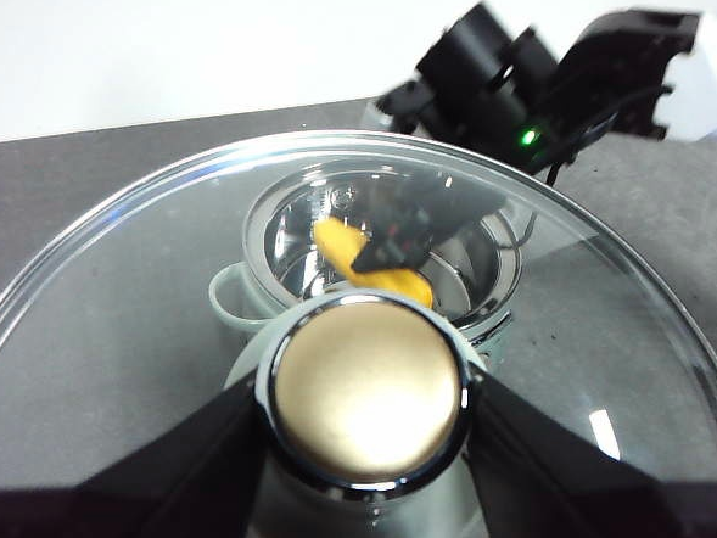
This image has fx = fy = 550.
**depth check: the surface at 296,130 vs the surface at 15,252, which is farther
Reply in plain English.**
Checking the surface at 296,130 against the surface at 15,252, the farther from the camera turns out to be the surface at 296,130.

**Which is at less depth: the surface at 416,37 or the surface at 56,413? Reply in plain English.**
Checking the surface at 416,37 against the surface at 56,413, the one with less depth is the surface at 56,413.

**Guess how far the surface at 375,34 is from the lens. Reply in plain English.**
Relative to the camera, the surface at 375,34 sits at a depth of 85.6 centimeters.

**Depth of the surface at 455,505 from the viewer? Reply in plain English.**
Measured from the camera, the surface at 455,505 is 12.7 centimeters away.

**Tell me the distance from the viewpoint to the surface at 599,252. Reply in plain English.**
The range from the camera to the surface at 599,252 is 21.0 centimeters.

